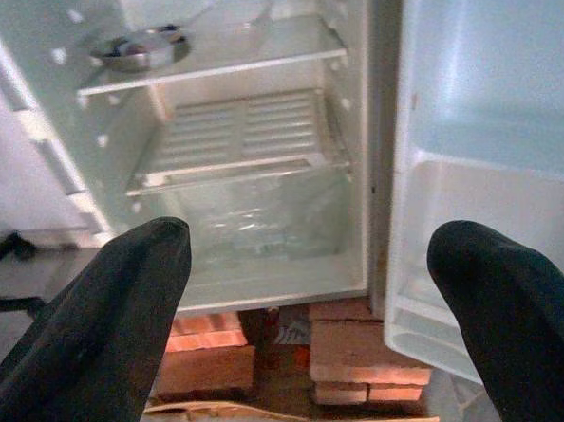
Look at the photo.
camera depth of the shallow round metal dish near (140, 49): 20 inches
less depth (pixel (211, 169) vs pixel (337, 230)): pixel (211, 169)
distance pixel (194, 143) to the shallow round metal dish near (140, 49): 7 inches
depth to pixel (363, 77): 15 inches
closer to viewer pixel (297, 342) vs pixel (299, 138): pixel (299, 138)
